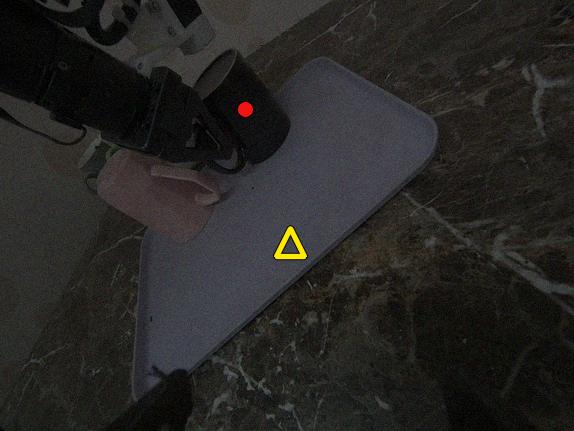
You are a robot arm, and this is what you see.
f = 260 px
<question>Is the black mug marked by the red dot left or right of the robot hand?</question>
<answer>Left.</answer>
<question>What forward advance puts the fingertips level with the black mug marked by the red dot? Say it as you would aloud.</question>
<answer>Twenty-six centimetres.</answer>
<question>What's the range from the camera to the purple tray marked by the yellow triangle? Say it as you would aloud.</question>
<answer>Twenty-six centimetres.</answer>
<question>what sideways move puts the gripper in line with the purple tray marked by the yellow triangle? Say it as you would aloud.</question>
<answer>Three centimetres to the left.</answer>
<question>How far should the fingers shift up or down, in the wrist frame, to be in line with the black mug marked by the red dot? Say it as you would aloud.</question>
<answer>Seven centimetres up.</answer>
